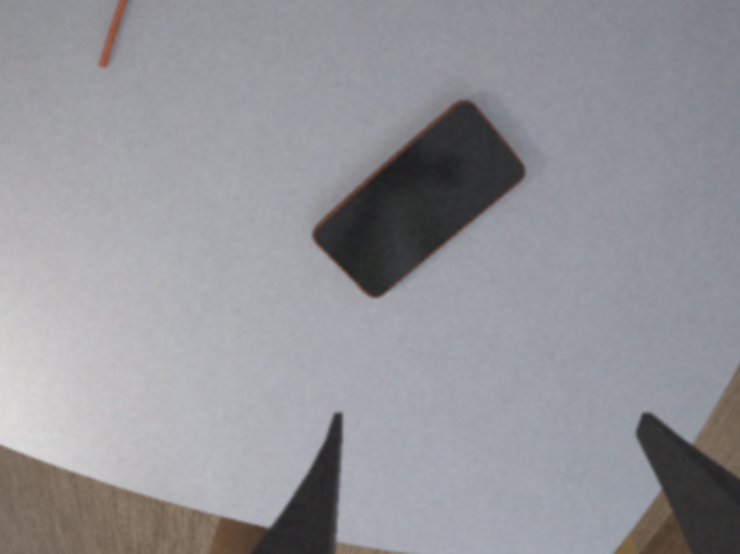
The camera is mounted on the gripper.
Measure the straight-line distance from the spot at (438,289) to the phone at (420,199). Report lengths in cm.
around 7 cm
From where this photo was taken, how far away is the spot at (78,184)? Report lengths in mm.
around 326 mm
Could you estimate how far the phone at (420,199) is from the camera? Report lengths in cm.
around 32 cm
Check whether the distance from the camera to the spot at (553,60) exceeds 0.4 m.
no
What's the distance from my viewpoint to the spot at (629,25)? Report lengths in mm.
around 285 mm
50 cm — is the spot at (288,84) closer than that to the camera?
yes
